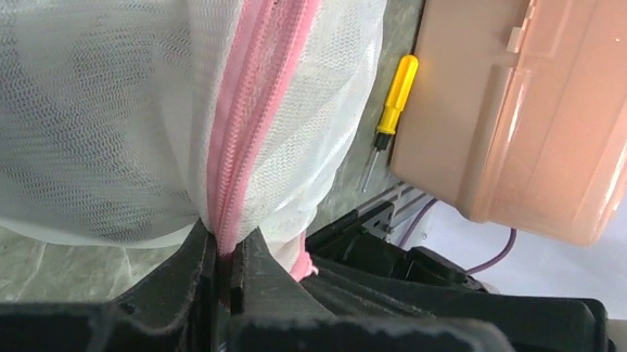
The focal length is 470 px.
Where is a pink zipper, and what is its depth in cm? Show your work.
Position in the image: (241, 124)
Edge pixels: (228, 59), (289, 81)
Size in the image = √((289 - 228)² + (81 - 59)²) = 65 px
Real size ≈ 1.6 cm
Distance from the camera = focal length × real size / size in the image = 470 × 1.6 / 65 = 11.6 cm
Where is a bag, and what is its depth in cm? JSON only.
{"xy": [116, 93], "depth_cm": 12.6}
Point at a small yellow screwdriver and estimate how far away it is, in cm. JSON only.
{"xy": [395, 104], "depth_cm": 47.6}
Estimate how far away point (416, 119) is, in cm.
49.3
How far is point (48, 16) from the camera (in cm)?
11.7
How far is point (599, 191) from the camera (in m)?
0.41
